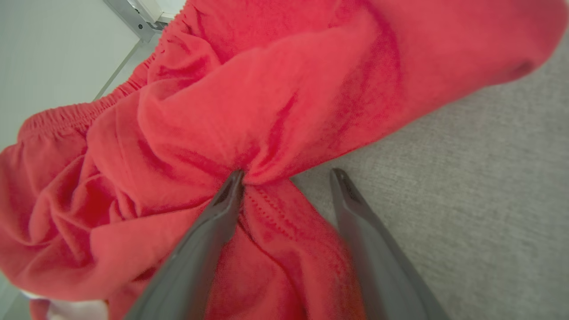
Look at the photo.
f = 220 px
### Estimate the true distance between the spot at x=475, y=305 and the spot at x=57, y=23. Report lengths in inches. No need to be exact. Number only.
31

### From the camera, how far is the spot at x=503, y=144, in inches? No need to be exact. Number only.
3

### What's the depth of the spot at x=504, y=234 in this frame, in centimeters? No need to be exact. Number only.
7

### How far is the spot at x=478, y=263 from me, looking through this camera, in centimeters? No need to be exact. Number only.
7

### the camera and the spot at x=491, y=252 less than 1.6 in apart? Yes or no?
no

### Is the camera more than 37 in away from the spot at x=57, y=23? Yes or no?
no

